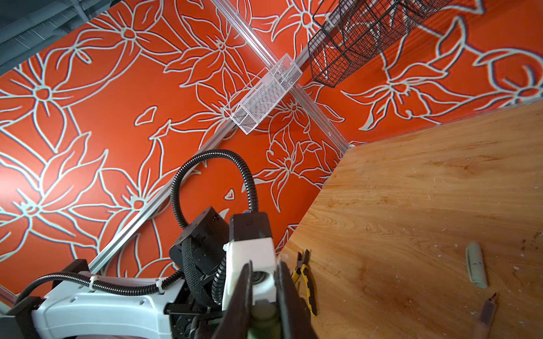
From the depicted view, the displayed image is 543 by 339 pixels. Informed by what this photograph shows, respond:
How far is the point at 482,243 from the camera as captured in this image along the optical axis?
28.3cm

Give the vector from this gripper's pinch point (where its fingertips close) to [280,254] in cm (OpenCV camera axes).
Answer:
(5.3, 24.4, 56.8)

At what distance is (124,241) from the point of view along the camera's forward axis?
55.0cm

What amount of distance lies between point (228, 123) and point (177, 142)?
0.183 metres

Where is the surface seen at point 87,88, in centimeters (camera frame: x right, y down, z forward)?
(-54.0, -21.4, 57.7)

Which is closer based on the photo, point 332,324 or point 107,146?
point 332,324

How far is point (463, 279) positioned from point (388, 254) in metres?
0.115

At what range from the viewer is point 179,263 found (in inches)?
8.94

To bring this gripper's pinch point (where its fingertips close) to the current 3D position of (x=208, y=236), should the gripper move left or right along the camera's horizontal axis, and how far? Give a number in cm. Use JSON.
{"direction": "left", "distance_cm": 6.4}

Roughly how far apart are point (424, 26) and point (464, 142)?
25.9cm

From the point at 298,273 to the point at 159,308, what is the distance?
0.376 metres

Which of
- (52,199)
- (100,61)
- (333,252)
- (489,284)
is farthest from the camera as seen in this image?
(100,61)

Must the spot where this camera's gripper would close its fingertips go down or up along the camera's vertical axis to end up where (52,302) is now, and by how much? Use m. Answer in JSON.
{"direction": "down", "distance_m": 0.114}

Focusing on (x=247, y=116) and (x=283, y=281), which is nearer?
(x=283, y=281)

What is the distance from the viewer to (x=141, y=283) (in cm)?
27.7

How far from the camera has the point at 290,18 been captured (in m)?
0.618

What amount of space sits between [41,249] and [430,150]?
41.15 inches

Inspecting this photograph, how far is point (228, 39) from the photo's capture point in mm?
750

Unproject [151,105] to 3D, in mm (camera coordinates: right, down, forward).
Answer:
(-378, -183, 632)

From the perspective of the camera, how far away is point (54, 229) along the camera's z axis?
1.706 feet

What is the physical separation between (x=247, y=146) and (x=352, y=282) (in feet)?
1.678

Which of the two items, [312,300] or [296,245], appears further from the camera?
[296,245]

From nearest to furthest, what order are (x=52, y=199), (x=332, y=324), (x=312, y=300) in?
1. (x=332, y=324)
2. (x=312, y=300)
3. (x=52, y=199)

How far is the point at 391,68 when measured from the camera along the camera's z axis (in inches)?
20.77

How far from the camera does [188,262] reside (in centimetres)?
21.6

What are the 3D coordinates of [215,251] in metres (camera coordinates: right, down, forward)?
(-0.056, 0.094, 0.217)

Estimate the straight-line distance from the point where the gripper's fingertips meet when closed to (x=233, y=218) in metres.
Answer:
0.051
